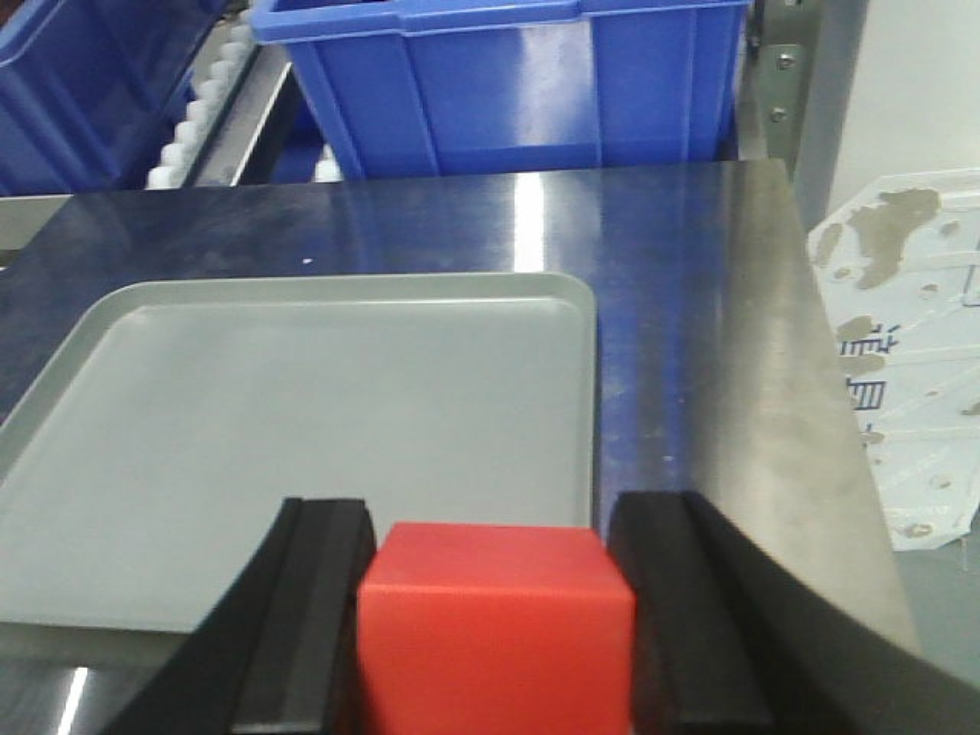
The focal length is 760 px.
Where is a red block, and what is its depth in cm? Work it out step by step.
Position in the image: (495, 628)
Endpoints: (359, 629), (633, 629)
Apparent span = 633 - 359 = 274 px
True span: about 3.3 cm
Depth = focal length * true span / apparent span = 760 * 3.3 / 274 = 9.2 cm
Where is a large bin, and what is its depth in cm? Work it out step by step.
Position in the image: (423, 88)
Endpoints: (303, 88), (731, 88)
Apparent span = 731 - 303 = 428 px
True span: about 31.5 cm
Depth = focal length * true span / apparent span = 760 * 31.5 / 428 = 55.9 cm
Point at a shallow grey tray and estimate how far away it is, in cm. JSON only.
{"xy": [431, 397], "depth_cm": 44.5}
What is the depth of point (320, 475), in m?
0.416
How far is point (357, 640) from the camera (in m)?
0.091
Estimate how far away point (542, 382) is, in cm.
43.9
